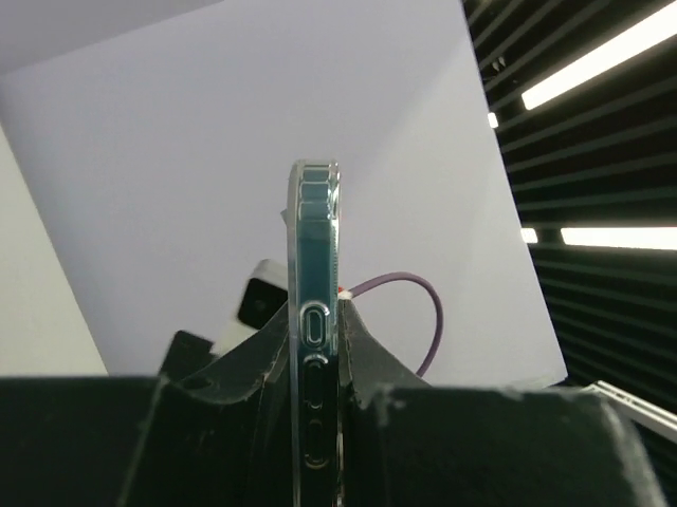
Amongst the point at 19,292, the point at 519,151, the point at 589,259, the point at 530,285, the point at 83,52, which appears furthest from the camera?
the point at 519,151

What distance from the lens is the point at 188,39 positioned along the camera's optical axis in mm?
818

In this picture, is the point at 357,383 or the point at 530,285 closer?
the point at 357,383

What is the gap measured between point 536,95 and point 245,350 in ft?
9.60

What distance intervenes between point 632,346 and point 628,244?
0.80m

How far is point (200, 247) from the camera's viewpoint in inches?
32.89

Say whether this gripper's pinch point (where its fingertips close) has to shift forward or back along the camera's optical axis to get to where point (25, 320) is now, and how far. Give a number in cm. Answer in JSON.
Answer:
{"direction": "forward", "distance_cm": 46.8}

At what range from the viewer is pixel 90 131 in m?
0.81

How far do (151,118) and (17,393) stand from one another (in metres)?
0.90

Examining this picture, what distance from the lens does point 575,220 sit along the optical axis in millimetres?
2714

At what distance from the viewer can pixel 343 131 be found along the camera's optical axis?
0.87 m

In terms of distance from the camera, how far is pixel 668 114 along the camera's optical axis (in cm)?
181.6

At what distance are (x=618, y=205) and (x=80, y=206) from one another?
8.411 feet

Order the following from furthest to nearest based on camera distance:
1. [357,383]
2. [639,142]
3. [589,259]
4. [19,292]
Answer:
[589,259]
[639,142]
[19,292]
[357,383]

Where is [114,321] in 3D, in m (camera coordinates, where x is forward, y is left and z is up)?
(0.818, 0.438, -0.125)

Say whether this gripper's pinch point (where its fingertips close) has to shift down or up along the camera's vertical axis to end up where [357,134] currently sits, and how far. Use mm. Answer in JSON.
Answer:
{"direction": "up", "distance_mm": 276}

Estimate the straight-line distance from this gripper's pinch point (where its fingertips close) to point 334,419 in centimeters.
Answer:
6.2

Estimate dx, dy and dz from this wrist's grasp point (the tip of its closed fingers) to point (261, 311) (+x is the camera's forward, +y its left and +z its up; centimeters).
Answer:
(11.8, 4.3, -1.7)

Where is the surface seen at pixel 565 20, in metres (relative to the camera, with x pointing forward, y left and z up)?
(2.154, -1.202, 1.248)

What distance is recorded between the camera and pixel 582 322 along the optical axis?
3.02 meters

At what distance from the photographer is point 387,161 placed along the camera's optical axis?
88.2cm

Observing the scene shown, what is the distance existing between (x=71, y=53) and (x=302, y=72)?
449mm

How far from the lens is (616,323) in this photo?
2.69m

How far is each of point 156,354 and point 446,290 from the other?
0.63 meters

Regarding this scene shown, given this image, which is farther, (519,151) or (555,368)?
(519,151)

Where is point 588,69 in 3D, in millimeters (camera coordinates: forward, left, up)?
(2086, -1281, 961)

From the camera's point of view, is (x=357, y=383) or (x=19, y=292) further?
(x=19, y=292)
